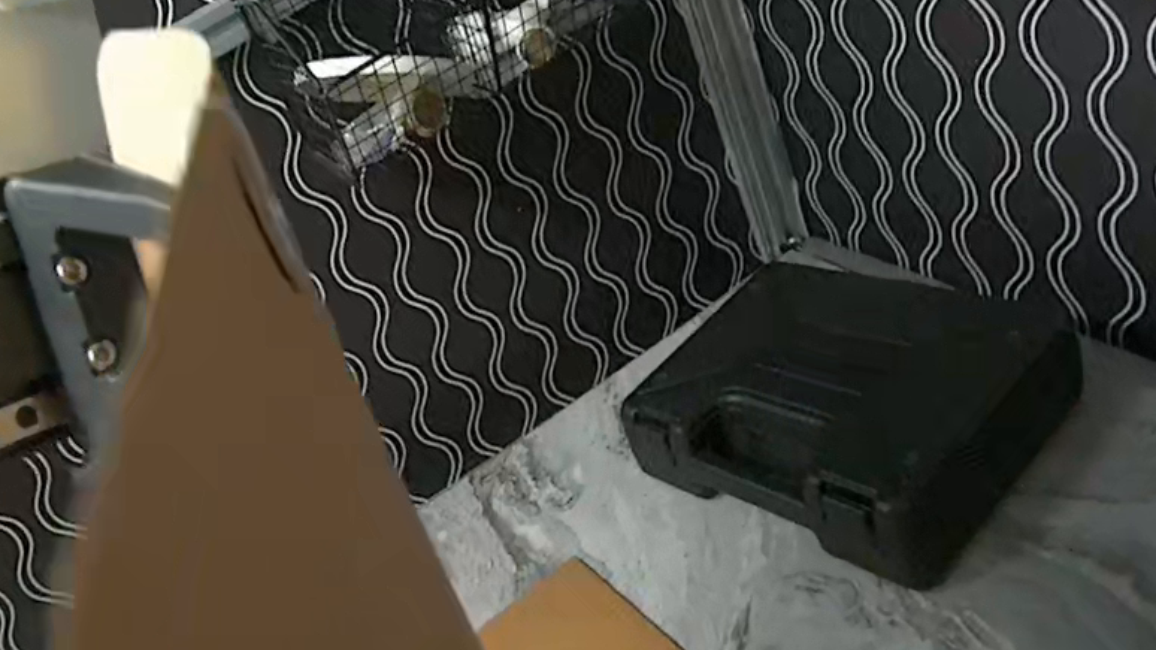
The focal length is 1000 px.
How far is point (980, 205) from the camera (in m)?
0.743
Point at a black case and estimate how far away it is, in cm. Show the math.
Position in the image: (855, 420)
Endpoints: (697, 326), (1028, 469)
Size in the image = √((1028 − 697)² + (469 − 326)²) = 361 px
True size ≈ 23.4 cm
Distance from the camera = focal length × true size ÷ size in the image = 1000 × 23.4 ÷ 361 = 64.8 cm
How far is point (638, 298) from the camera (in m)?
0.954
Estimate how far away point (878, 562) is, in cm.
57.4
